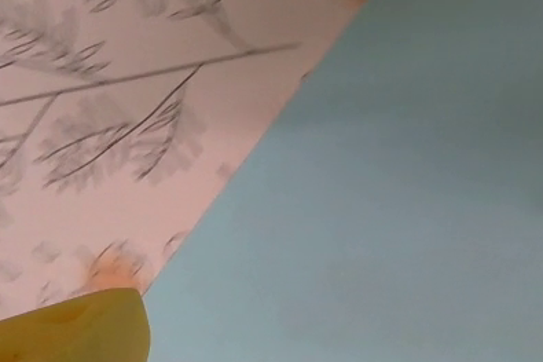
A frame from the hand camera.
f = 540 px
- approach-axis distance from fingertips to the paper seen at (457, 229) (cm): 2.5
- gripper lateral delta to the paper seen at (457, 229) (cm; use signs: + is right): 2.2
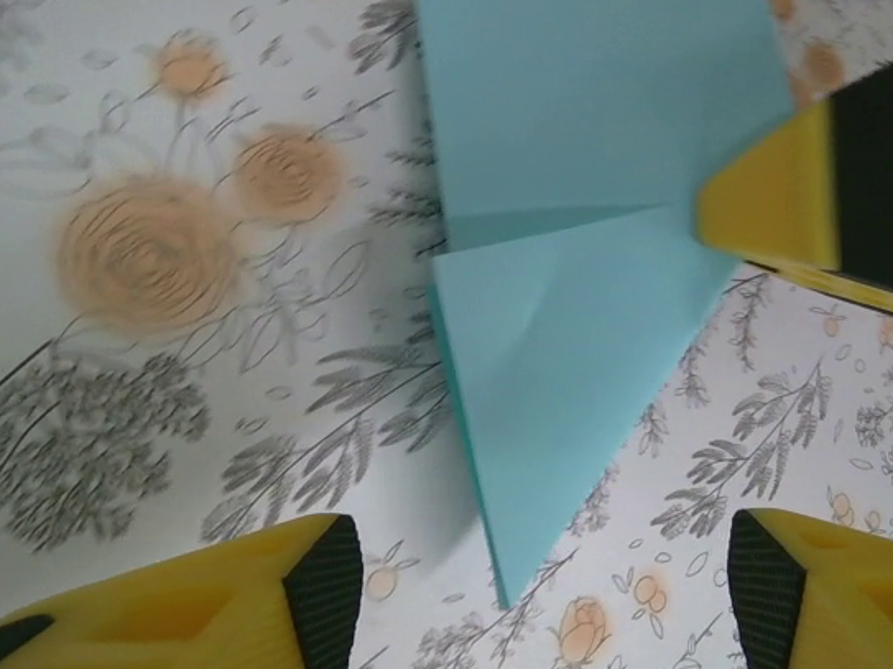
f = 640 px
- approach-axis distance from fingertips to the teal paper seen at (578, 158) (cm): 10.3
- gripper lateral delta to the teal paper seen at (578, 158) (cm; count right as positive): 1.0
